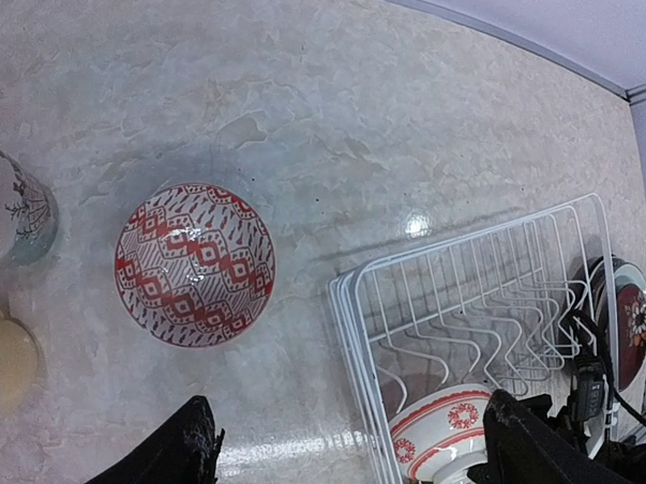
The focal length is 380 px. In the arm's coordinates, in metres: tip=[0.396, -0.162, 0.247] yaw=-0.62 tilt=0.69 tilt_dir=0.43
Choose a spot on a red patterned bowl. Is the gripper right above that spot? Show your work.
Red patterned bowl: at (195, 262)
Where the gripper would land: (251, 330)
Gap right in the picture ≈ -0.040 m
Gap up in the picture ≈ 0.049 m
Picture right, in the arm's axes = (cos(yaw), sin(yaw)) = (cos(-0.62), sin(-0.62)) = (0.814, -0.581)
Picture up, in the arm's axes = (-sin(yaw), cos(yaw)) = (0.581, 0.814)
Move = gap right × picture right + gap up × picture up = -0.040 × (0.814, -0.581) + 0.049 × (0.581, 0.814) = (-0.004, 0.063) m
New position = tip + move = (0.396, -0.162) + (-0.004, 0.063) = (0.392, -0.099) m
Distance to move = √((-0.004)² + 0.063²) = 0.063 m
Lined up (within 0.02 m)? 0.063 ≥ 0.02, so no
